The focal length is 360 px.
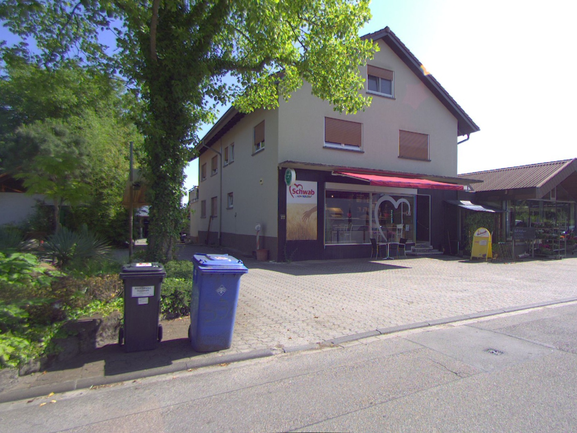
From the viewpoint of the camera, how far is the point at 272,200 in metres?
14.0

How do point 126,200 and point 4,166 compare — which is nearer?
point 126,200

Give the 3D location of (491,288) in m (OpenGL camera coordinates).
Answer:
(4.94, -1.67, -8.31)

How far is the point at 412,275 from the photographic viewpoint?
10286mm

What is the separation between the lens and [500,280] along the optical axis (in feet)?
30.9

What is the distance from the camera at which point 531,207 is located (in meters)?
20.6

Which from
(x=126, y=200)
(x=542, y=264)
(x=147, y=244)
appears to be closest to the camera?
(x=147, y=244)

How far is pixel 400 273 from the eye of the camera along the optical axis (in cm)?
1072

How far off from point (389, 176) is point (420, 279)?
5.53 meters

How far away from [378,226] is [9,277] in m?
16.6

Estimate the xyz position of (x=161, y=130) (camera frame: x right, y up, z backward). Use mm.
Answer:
(-2414, 1584, -6993)

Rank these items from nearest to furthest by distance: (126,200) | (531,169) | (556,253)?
(126,200) < (556,253) < (531,169)

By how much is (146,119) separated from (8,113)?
2258 centimetres

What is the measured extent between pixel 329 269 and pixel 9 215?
1696cm

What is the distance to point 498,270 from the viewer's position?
11.4 metres

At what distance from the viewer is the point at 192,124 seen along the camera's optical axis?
7228mm

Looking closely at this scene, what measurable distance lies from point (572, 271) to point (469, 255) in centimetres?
438

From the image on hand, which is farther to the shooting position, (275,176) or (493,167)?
(493,167)

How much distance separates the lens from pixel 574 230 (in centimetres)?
2123

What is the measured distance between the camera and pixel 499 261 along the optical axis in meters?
13.7

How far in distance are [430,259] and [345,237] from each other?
4.97 m

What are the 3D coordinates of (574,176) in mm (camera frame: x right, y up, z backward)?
(15129, 2018, -17801)

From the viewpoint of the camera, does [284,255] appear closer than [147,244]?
No
